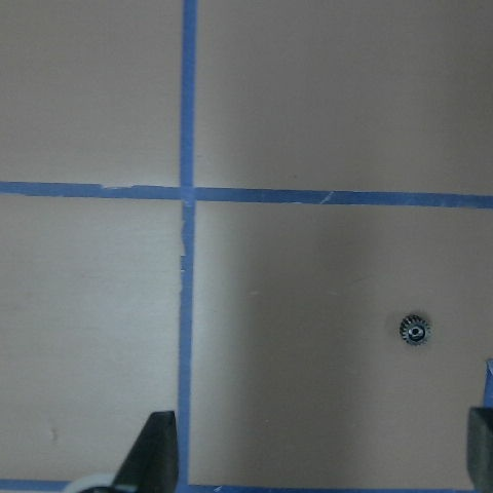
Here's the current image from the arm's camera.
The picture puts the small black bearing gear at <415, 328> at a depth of 368 millimetres.
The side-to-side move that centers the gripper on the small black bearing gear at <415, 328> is 89 millimetres right.
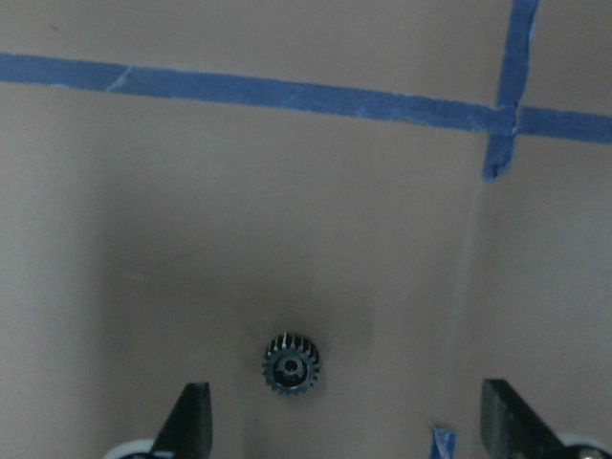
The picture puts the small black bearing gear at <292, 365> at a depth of 174 millimetres.
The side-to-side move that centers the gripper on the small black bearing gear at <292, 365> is 19 millimetres left.
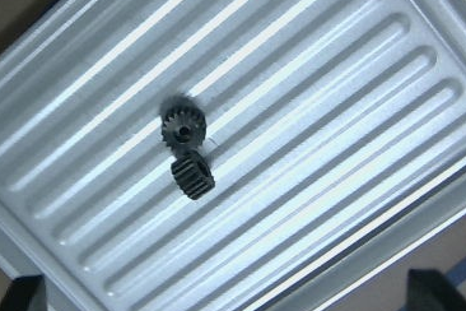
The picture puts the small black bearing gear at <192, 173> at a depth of 277 millimetres.
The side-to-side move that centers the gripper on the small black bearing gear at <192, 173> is 6 millimetres left.
